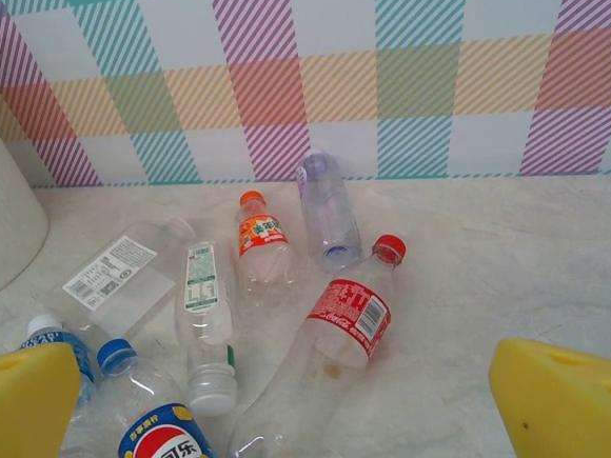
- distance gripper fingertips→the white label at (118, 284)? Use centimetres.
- 35.8 centimetres
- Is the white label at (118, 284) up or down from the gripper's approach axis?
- down
